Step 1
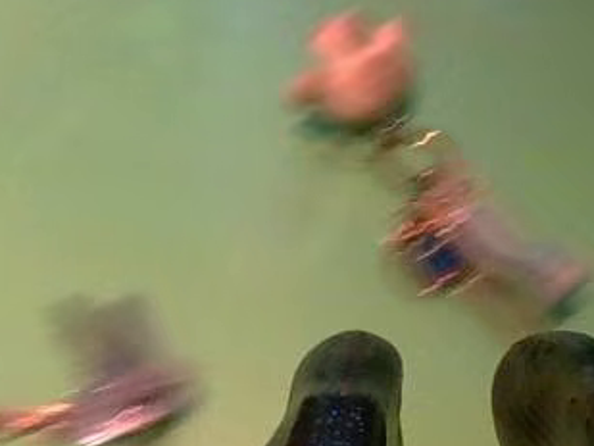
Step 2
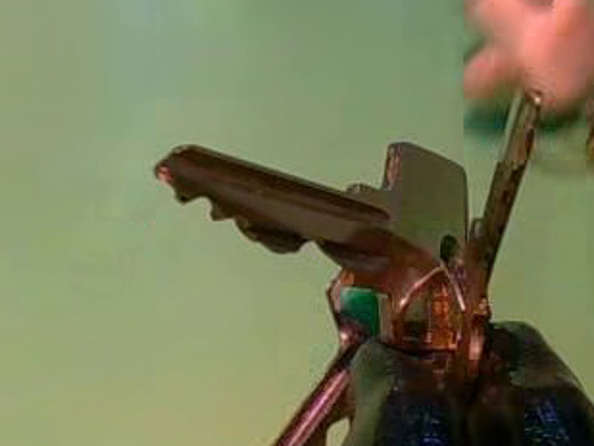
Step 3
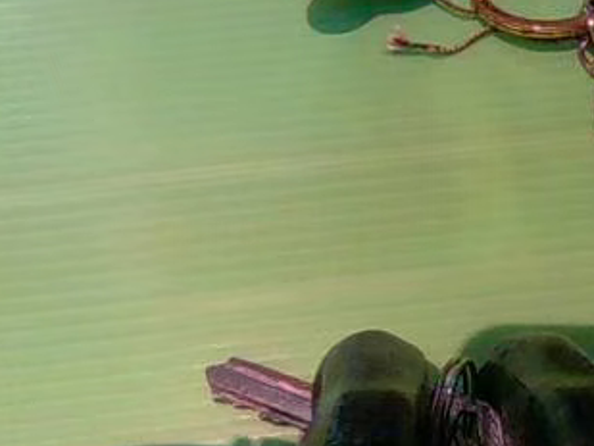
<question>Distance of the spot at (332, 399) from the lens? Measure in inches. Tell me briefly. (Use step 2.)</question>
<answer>It's 4.3 inches away.</answer>
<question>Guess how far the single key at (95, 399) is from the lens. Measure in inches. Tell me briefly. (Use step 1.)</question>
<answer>About 8.2 inches.</answer>
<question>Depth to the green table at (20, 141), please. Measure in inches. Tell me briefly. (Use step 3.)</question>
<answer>I'd estimate 5.4 inches.</answer>
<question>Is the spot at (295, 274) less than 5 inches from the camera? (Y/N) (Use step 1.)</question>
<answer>N</answer>
